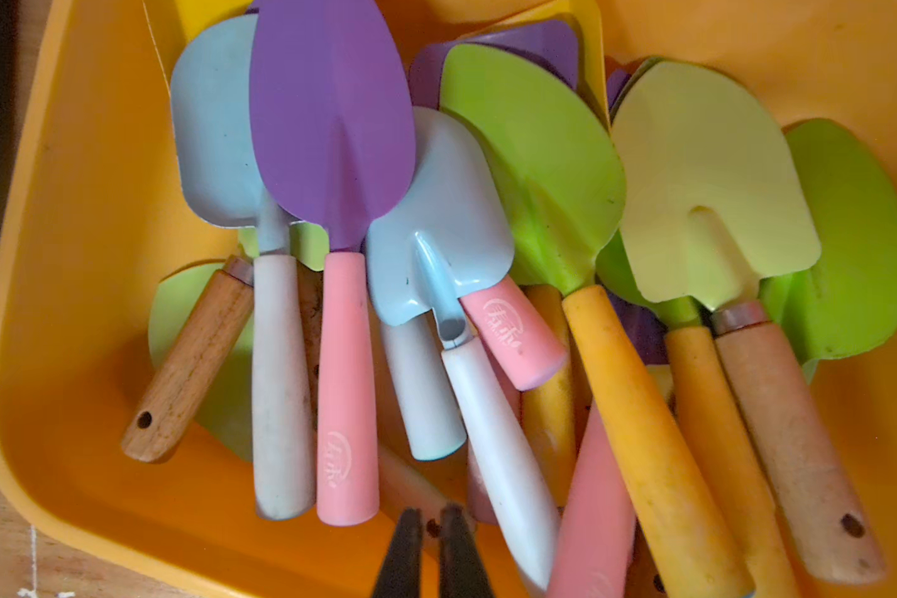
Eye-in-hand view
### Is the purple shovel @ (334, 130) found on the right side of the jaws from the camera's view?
no

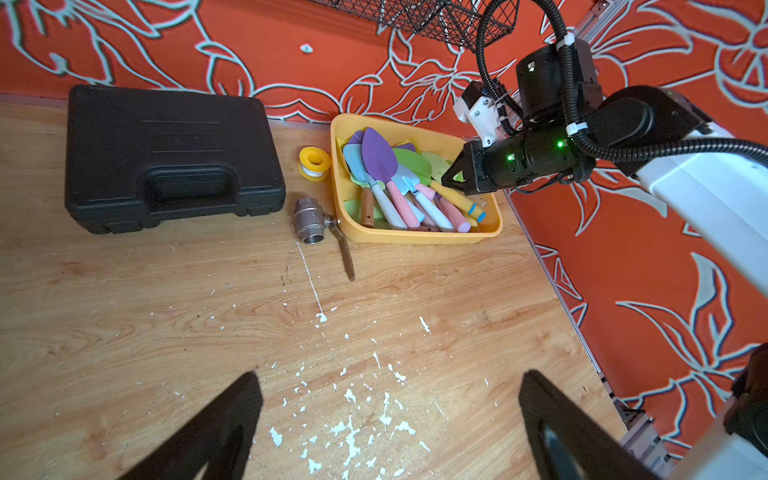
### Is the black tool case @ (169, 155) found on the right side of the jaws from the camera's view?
no

